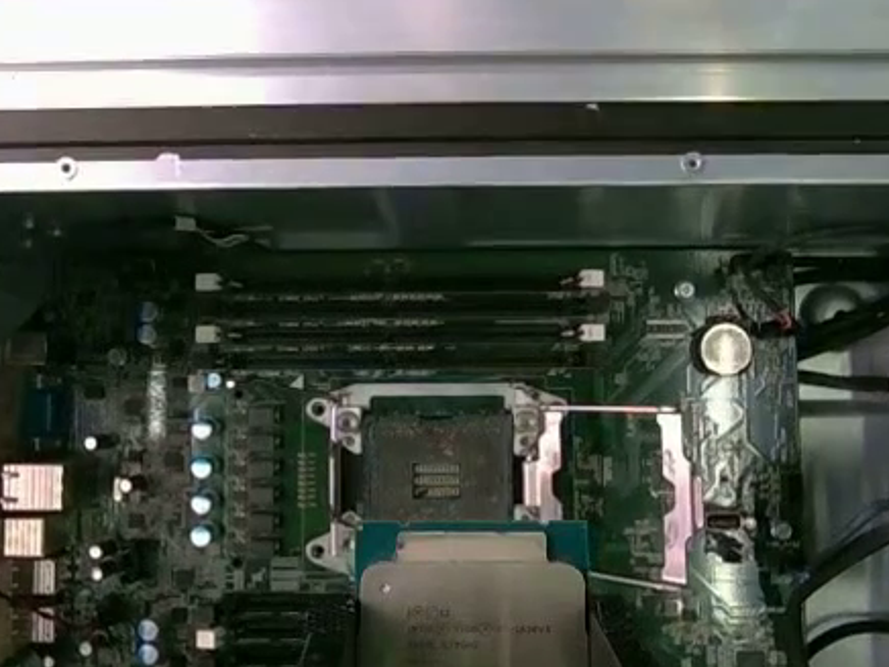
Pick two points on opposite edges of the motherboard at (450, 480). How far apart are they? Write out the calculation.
Real span ~ 28.3 cm
Endpoints: (62, 474), (798, 487)
Span in the image = sqrt((798 - 62)**2 + (487 - 474)**2) = 736 px
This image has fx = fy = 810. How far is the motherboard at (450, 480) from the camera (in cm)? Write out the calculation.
Depth = focal length * real span / span in the image = 810 * 28.3 / 736 = 31.1 cm
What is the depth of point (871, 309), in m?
0.33
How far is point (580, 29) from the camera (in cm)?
35.2
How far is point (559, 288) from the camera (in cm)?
32.0
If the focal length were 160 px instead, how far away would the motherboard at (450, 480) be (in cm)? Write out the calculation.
Depth = focal length * real span / span in the image = 160 * 28.3 / 736 = 6.2 cm
